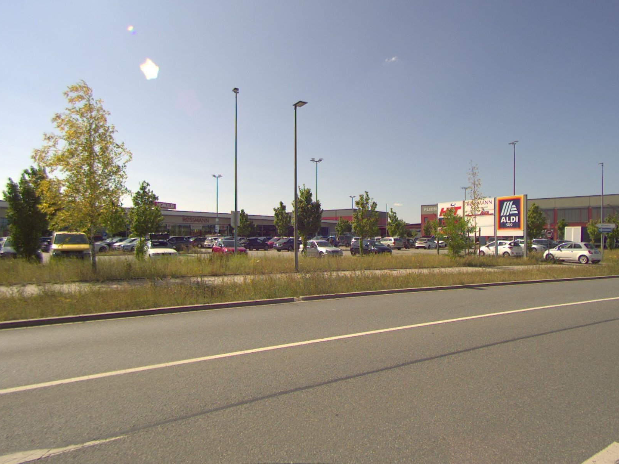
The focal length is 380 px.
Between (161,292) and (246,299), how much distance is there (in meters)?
2.10

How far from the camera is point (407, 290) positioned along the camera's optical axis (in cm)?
1133

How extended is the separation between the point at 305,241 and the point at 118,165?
1443 cm

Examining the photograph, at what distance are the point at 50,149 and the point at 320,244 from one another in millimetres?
19326

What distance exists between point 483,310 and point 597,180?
51883mm

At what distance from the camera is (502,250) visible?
3016cm

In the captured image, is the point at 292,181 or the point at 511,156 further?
the point at 511,156

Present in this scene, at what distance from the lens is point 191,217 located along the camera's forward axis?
78513 millimetres

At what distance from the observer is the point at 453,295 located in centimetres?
1048

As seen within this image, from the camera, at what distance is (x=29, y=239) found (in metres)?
17.5

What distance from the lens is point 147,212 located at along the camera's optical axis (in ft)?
67.2

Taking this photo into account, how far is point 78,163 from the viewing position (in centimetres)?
1292

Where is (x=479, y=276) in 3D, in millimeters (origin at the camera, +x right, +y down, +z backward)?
(6525, 1639, -14899)

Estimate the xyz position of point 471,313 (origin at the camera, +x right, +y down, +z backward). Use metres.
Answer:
(3.23, 1.56, -7.71)

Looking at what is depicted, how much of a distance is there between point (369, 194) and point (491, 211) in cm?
939

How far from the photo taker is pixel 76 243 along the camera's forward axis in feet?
66.3

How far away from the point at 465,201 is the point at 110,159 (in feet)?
86.0

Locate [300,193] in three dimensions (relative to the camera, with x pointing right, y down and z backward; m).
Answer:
(-0.66, -2.52, -26.29)

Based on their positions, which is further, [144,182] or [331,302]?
[144,182]

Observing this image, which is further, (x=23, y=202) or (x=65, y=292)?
(x=23, y=202)

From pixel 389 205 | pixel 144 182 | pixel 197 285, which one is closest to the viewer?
pixel 197 285

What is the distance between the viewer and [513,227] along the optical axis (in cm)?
2772

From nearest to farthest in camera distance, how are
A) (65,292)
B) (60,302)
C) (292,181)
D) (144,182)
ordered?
(60,302) < (65,292) < (292,181) < (144,182)
